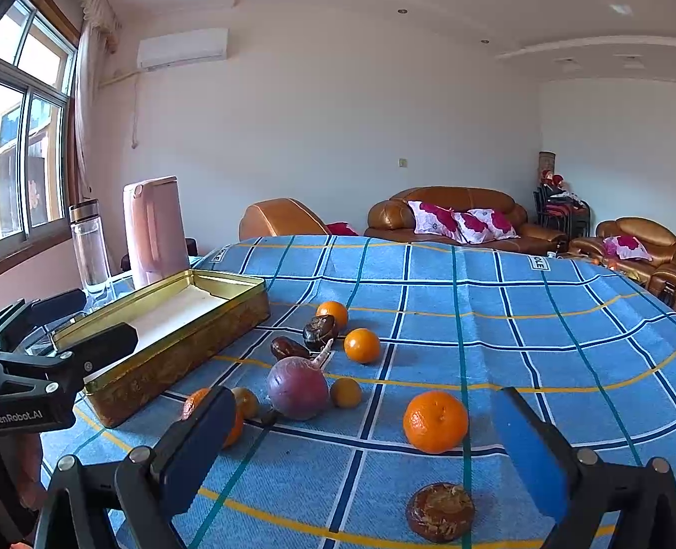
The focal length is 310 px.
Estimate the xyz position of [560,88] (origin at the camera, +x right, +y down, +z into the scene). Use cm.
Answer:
(311.0, -283.3, 294.6)

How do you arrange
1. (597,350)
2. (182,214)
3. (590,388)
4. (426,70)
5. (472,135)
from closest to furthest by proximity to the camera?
(590,388)
(597,350)
(182,214)
(426,70)
(472,135)

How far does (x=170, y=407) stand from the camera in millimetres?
239

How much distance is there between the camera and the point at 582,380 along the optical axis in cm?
22.5

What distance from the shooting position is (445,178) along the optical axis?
10.279ft

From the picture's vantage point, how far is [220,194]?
7.959ft

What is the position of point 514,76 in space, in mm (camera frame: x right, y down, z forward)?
(2350, -2842, 3082)

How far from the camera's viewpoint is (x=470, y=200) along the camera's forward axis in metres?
2.965

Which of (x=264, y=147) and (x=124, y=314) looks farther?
(x=264, y=147)

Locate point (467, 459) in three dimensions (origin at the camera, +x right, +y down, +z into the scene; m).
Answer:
(0.090, 0.129, 0.173)

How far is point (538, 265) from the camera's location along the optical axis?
436 millimetres

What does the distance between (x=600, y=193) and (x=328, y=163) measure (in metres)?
3.469

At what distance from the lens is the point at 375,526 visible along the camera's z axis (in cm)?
13.3

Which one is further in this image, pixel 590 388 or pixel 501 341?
pixel 501 341

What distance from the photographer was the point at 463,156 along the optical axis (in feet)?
10.302

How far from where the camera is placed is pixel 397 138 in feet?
9.298

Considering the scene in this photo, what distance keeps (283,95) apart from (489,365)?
108.30 inches

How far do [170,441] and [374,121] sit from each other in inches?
121.38

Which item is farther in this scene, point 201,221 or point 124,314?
point 201,221

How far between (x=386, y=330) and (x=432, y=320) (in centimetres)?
6.6

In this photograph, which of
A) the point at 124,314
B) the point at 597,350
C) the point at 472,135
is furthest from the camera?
the point at 472,135

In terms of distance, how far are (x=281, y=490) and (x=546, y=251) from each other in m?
3.272

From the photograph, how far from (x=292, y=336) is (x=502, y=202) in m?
3.477
